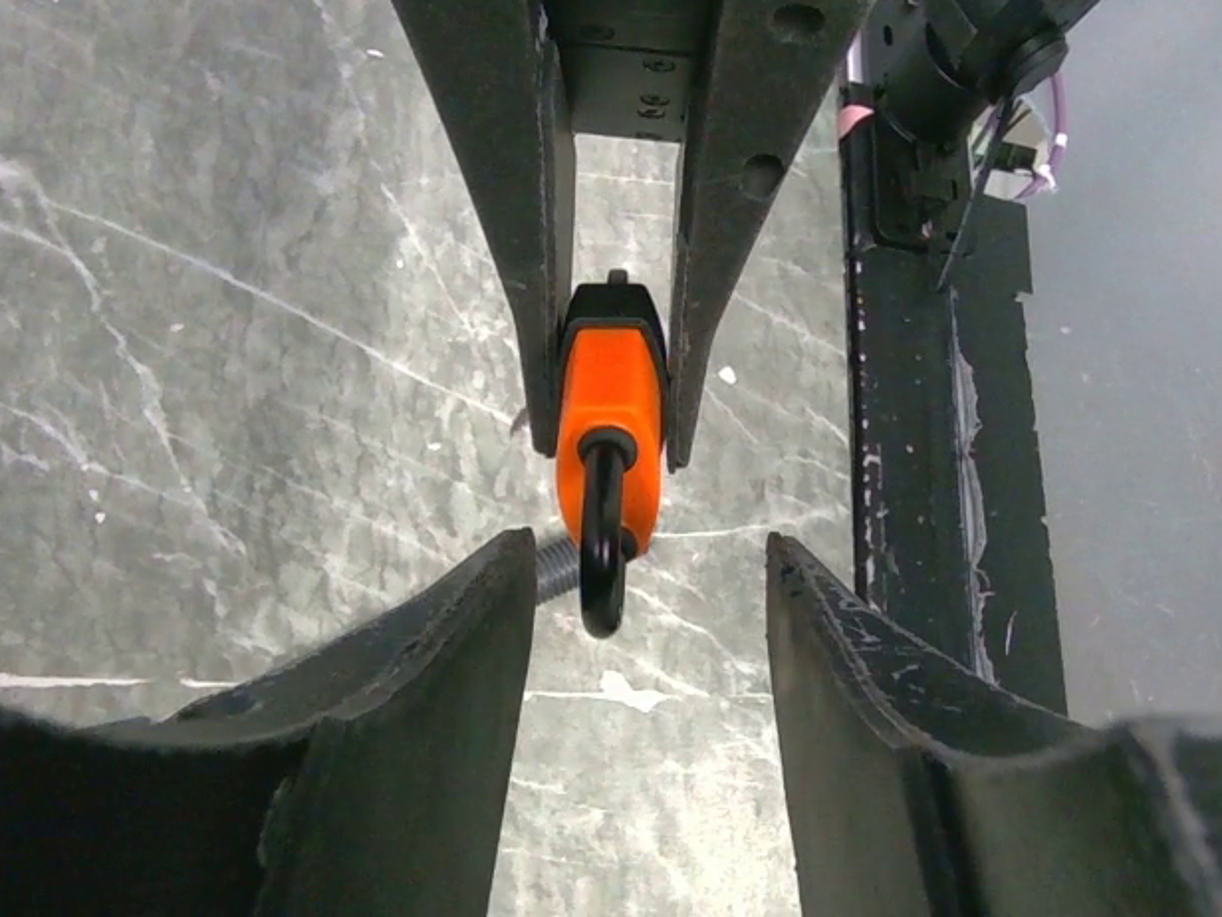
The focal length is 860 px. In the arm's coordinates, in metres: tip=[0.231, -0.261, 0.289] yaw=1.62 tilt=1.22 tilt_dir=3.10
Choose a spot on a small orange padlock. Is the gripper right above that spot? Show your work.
Small orange padlock: at (610, 455)
Where the gripper would land: (638, 559)
Error right in the picture ≈ -0.007 m
Error up in the picture ≈ 0.017 m
Picture right, in the arm's axes = (cos(yaw), sin(yaw)) = (cos(1.62), sin(1.62)) = (-0.049, 0.999)
Picture up, in the arm's axes = (-sin(yaw), cos(yaw)) = (-0.999, -0.049)
Move = error right × picture right + error up × picture up = -0.007 × (-0.049, 0.999) + 0.017 × (-0.999, -0.049) = (-0.017, -0.008) m
New position = tip + move = (0.231, -0.261) + (-0.017, -0.008) = (0.214, -0.269) m
Length of the move = √((-0.017)² + (-0.008)²) = 0.019 m
Lined up (within 0.02 m)? 0.019 < 0.02, so yes
